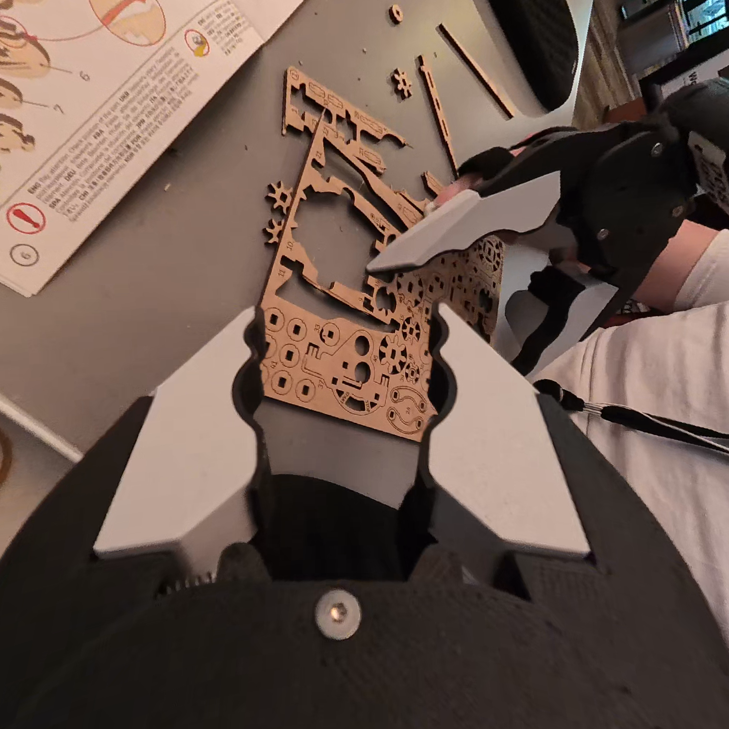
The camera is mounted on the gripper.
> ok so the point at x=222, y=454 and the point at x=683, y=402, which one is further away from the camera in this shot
the point at x=683, y=402
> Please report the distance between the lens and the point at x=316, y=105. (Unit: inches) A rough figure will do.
7 inches
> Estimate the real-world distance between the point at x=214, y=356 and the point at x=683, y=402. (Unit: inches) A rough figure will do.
15 inches
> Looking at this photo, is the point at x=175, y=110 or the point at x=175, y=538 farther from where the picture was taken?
the point at x=175, y=110
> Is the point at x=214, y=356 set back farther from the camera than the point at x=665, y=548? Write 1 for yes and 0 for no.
1
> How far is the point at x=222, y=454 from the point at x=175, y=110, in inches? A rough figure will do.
5 inches
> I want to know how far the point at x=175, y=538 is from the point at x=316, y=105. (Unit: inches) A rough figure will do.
8 inches
